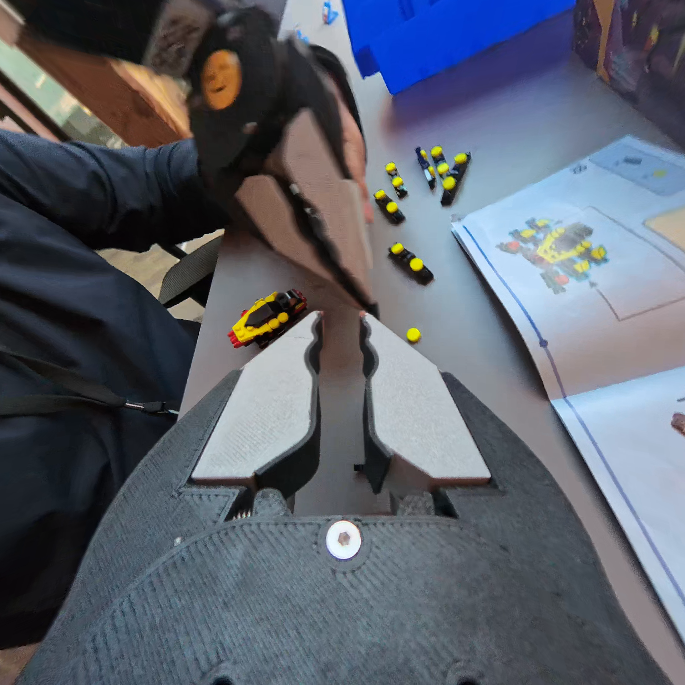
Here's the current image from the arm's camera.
From the look of it, the open instruction booklet at <574, 296> is 12.7 cm from the camera.
From the look of it, the loose yellow stud at <413, 334> is 17.7 cm from the camera.
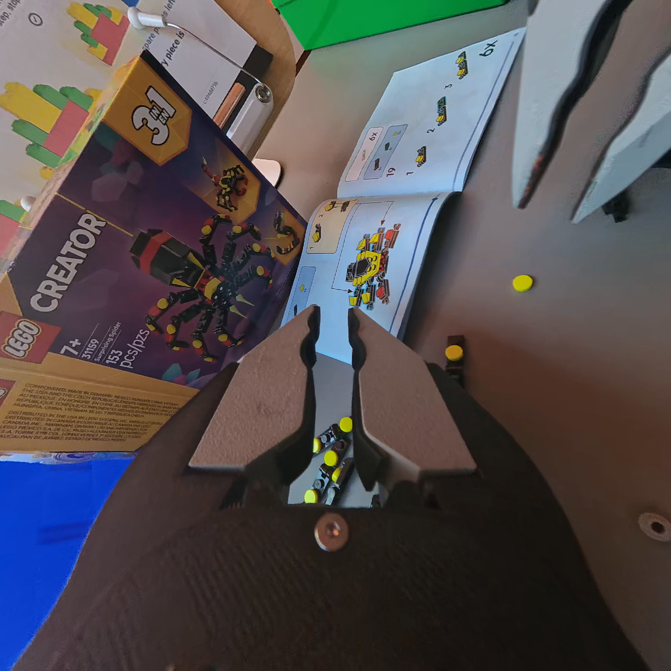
From the look of it, pixel <123, 336> is 15.5 cm from the camera.
From the look of it, the open instruction booklet at <377, 261> is 17.6 cm from the camera.
